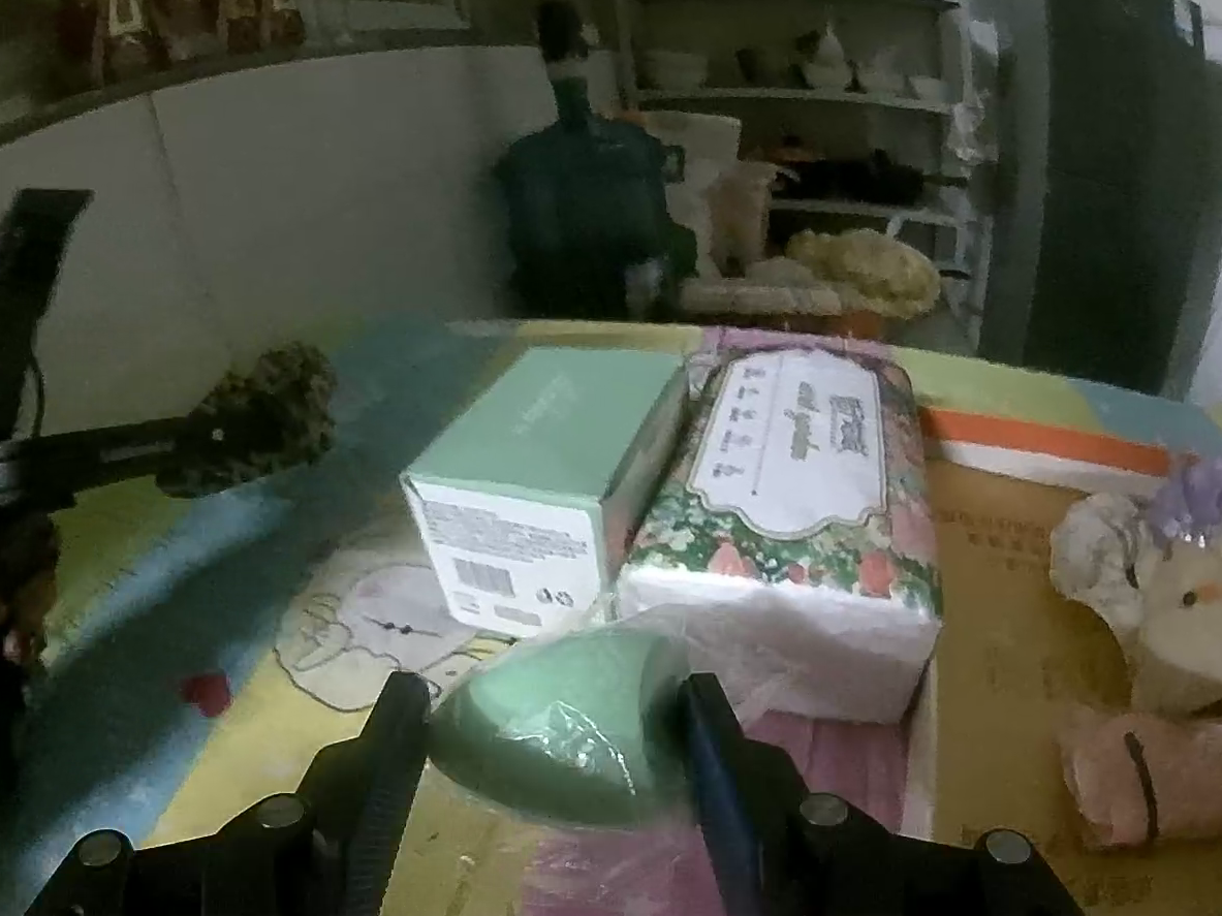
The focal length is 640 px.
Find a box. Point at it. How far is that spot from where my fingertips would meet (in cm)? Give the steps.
Where the fingertips would meet: pixel (563, 696), depth ≈ 12.9 cm
Box: pixel (528, 499), depth ≈ 17.1 cm
Ahead = object depth − fingertip depth = 17.1 − 12.9 = 4.2 cm
Right of the fingertips ≈ -0.9 cm
Down from the fingertips ≈ -4.2 cm
Distance = √(ahead² + right² + down²) = √(4.2² + (-0.9)² + (-4.2)²) = 6.0 cm
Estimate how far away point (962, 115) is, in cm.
120.8
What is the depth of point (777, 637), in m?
0.15
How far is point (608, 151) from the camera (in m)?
0.82
